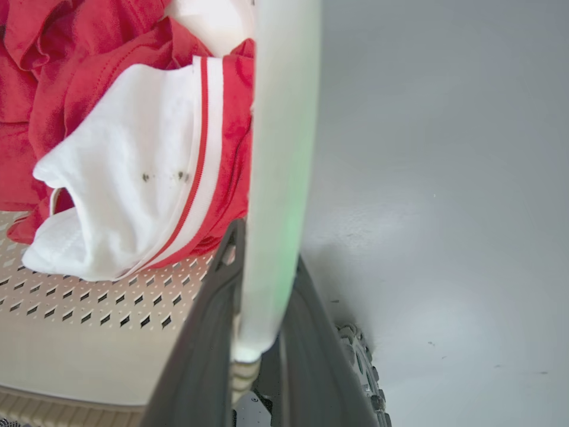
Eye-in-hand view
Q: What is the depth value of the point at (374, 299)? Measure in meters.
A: Approximately 0.438 meters.
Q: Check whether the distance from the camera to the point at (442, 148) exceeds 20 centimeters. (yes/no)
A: yes
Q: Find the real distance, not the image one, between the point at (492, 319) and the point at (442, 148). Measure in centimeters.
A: Somewhere around 26.6 centimeters.
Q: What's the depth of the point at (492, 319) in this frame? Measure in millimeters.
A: 431 millimeters.
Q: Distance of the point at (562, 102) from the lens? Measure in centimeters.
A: Roughly 30.5 centimeters from the viewpoint.
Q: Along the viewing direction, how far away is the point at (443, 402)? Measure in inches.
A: Depth: 20.6 inches.
